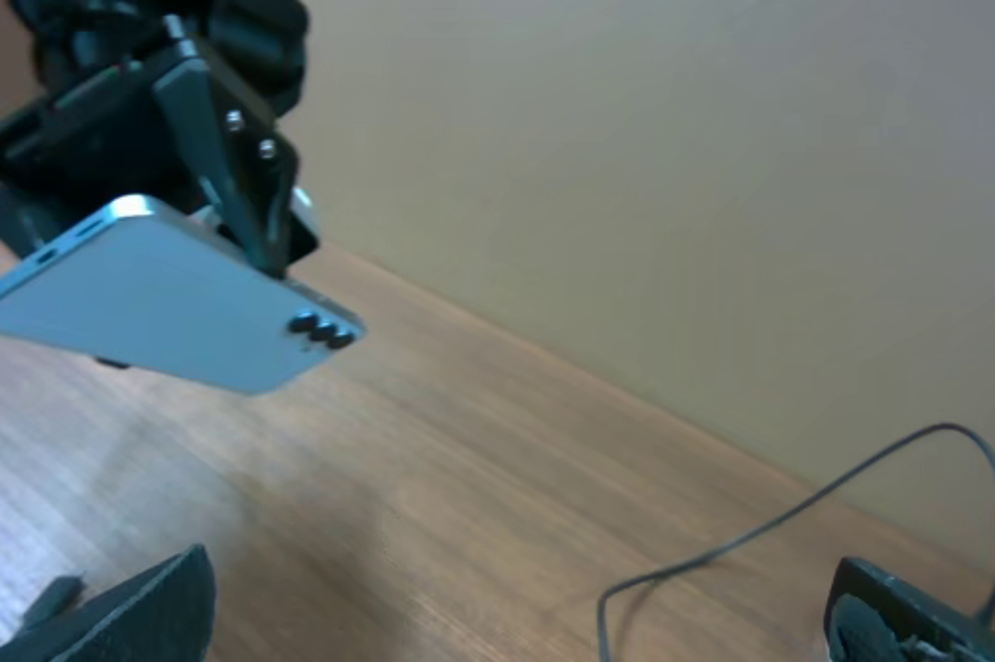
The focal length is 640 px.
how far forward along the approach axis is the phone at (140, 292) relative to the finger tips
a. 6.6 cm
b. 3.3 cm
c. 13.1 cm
c.
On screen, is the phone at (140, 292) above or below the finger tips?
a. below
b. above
b.
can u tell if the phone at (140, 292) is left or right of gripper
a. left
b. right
a.
